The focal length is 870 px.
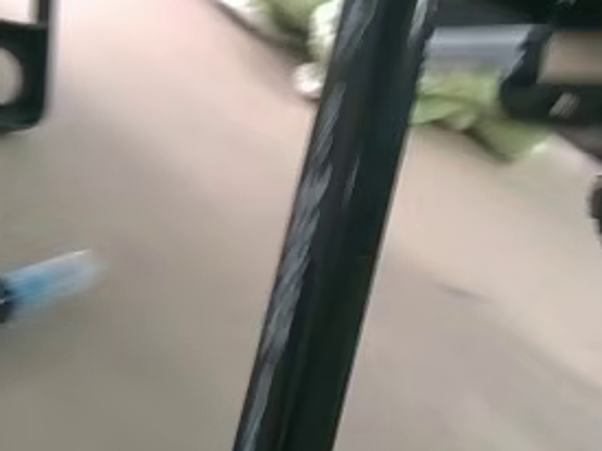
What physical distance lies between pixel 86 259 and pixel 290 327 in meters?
0.148

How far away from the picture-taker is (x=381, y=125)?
10.9 cm

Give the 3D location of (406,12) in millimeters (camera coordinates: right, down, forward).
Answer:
(13, -26, 107)

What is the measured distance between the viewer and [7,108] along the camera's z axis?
27.3 centimetres

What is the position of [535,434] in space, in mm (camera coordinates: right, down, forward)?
(79, 71, 310)

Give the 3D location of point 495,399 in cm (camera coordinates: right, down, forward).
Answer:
(6.7, 6.0, 31.4)

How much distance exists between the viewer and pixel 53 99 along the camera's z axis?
307 mm

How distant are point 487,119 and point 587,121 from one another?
1.250 feet

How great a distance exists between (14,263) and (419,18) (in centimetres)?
15.8

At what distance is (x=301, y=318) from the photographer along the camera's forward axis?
0.359ft

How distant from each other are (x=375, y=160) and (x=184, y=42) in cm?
32.2

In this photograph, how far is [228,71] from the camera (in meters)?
0.416

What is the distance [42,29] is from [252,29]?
0.213 m

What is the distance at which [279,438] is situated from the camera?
0.360 feet

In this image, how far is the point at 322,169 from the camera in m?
0.110

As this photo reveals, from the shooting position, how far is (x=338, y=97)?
0.360 feet

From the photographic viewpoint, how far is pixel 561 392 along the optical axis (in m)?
0.342

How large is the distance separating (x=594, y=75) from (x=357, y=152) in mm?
58
